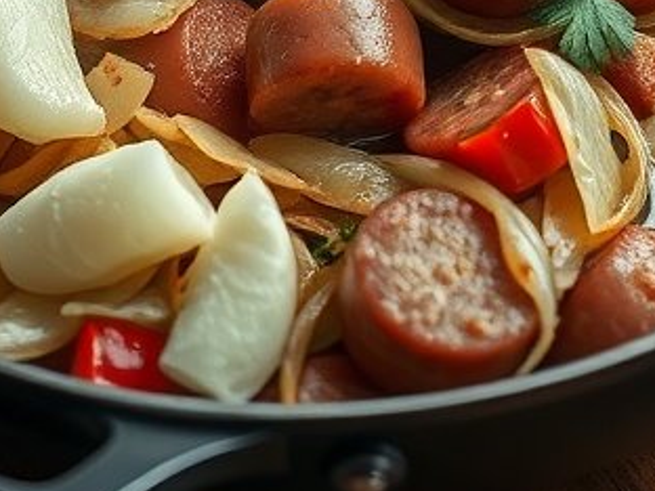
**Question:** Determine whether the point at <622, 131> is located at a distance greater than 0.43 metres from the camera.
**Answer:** Yes

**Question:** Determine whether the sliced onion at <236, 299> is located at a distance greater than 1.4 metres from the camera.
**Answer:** No

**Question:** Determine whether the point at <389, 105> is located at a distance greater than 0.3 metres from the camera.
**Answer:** Yes

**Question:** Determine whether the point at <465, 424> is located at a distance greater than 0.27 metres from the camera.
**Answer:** Yes

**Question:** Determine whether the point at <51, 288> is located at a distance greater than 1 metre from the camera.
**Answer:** No

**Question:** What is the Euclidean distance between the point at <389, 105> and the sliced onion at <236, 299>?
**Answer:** 0.051 metres

